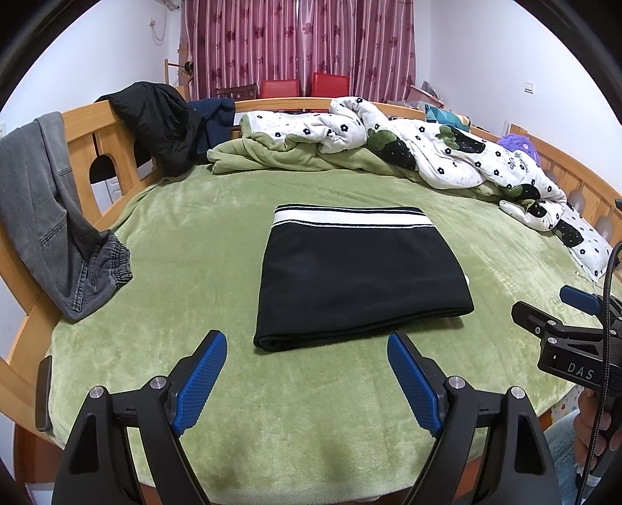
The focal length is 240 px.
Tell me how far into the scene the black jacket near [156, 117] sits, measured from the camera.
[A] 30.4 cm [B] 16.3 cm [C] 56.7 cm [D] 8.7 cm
[C] 56.7 cm
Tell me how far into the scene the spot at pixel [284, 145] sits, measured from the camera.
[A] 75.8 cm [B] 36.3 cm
[A] 75.8 cm
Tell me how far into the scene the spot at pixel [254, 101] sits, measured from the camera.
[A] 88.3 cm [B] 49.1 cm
[A] 88.3 cm
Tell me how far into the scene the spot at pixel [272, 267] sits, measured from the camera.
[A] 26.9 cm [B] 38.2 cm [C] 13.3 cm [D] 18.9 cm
[B] 38.2 cm
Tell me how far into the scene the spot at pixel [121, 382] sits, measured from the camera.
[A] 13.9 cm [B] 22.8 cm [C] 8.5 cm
[B] 22.8 cm
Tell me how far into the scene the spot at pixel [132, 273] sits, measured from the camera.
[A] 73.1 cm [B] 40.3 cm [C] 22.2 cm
[B] 40.3 cm
